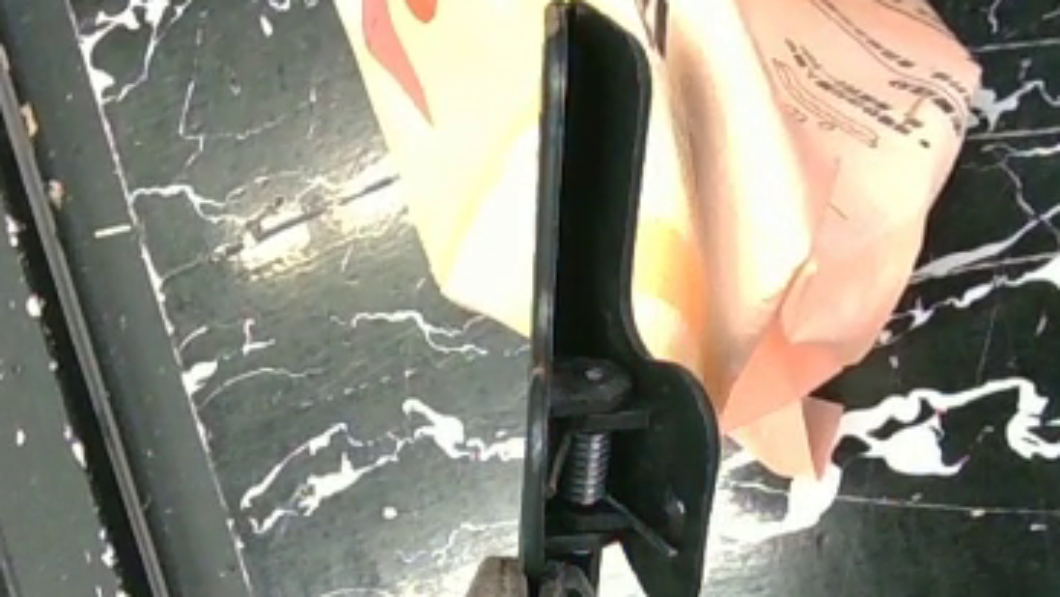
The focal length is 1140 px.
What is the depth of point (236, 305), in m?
0.350
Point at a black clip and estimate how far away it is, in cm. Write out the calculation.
Location: (621, 421)
Opposite edges: (617, 540), (641, 48)
Size in the image = sqrt((641 - 617)^2 + (540 - 48)^2) = 493 px
True size ≈ 6.0 cm
Depth = focal length * true size / size in the image = 1140 * 6.0 / 493 = 13.9 cm
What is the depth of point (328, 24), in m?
0.337
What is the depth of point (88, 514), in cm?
36.7
